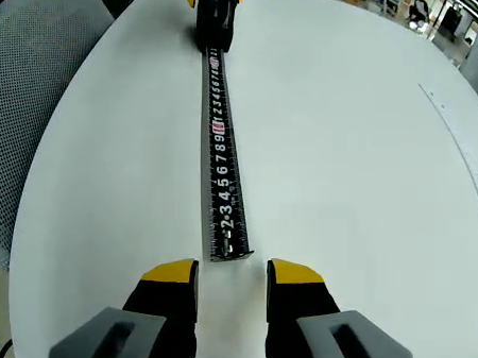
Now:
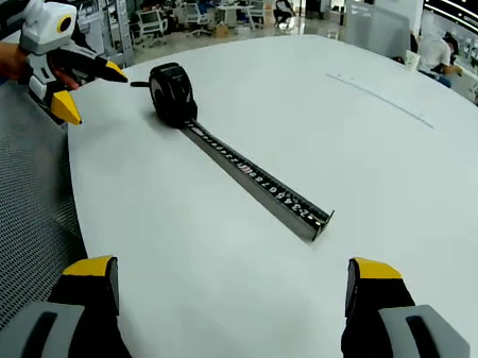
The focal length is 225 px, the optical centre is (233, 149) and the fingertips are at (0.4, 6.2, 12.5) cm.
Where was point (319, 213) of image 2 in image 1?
[241, 241]
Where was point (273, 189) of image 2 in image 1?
[222, 170]
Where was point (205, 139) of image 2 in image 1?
[212, 74]
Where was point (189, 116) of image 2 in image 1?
[220, 45]
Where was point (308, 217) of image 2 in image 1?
[227, 234]
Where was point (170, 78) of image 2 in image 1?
out of view
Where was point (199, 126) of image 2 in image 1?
[220, 59]
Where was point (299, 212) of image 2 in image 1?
[221, 219]
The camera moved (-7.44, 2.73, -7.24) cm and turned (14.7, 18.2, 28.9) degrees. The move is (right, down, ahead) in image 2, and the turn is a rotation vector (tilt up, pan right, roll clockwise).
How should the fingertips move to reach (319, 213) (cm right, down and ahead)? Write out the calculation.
Match in image 1: (241, 241)
Lens distortion: small
Without the rotation = (241, 241) rotated by (-14.7, -18.2, -28.9) degrees = (234, 317)
Parallax in y = 317 - 213 = 104 px
Pixels from centre = 317 - 149 = 168 px
Depth = (focal length * move down - pixels from centre * move ahead) / parallax = (225 * 2.73 - 168 * (-7.24)) / 104 = (614.25 - (-1216.32)) / 104 = 1830.57 / 104 = 17.6 cm
Right of the camera: about 7.3 cm
Down from the camera: about 5.4 cm
Offset = (right, down, depth) - fingertips = (7.3, 5.4, 17.6) - (0.4, 6.2, 12.5) = (6.9, -0.8, 5.1) cm
Between the fingers? no
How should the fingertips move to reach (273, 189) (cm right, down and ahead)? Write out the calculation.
Match in image 1: (222, 170)
Lens distortion: small
Without the rotation = (222, 170) rotated by (-14.7, -18.2, -28.9) degrees = (176, 255)
Parallax in x = 176 - 273 = -97 px
Pixels from centre = 176 - 233 = -57 px
Depth = (focal length * move right - pixels from centre * move ahead) / parallax = (225 * (-7.44) - (-57) * (-7.24)) / (-97) = (-1674 - 412.68) / (-97) = -2086.68 / (-97) = 21.5 cm
Right of the camera = (x - centre x) * depth / focal length = (273 - 233) * 21.5 / 225 = 3.8 cm
Down from the camera = (y - centre y) * depth / focal length = (189 - 149) * 21.5 / 225 = 3.8 cm
Offset = (right, down, depth) - fingertips = (3.8, 3.8, 21.5) - (0.4, 6.2, 12.5) = (3.4, -2.4, 9.0) cm
Between the fingers? no
